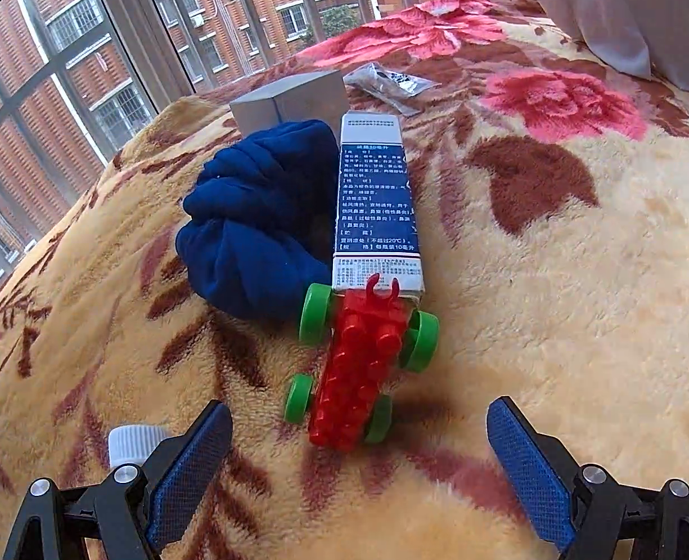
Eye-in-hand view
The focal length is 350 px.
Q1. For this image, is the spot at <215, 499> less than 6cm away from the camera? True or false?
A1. False.

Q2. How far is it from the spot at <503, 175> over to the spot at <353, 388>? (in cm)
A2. 17.3

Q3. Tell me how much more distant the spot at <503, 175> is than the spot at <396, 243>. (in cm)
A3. 8.5

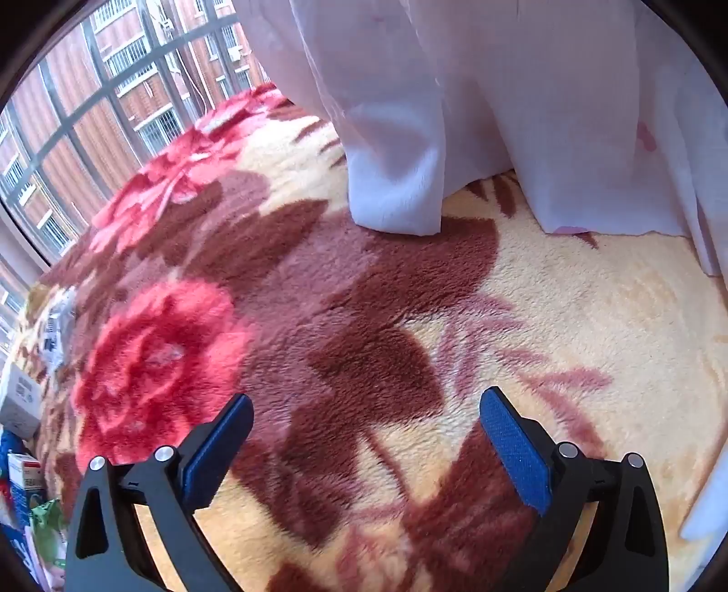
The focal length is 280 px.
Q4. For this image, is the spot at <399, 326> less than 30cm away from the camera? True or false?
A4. True.

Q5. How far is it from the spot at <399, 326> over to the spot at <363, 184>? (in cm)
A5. 9.9

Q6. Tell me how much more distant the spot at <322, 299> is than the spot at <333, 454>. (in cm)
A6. 4.1

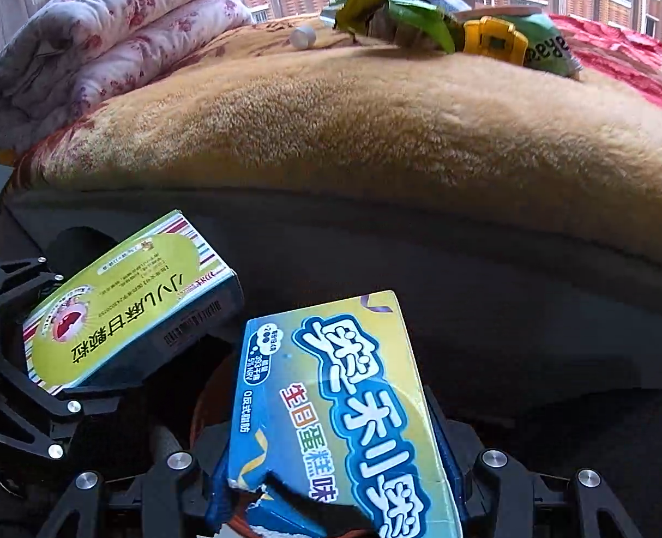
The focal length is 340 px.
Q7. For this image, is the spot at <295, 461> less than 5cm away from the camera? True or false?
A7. False.

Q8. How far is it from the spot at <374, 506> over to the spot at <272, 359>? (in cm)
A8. 5.5

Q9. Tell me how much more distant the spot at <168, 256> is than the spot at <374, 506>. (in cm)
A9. 12.5

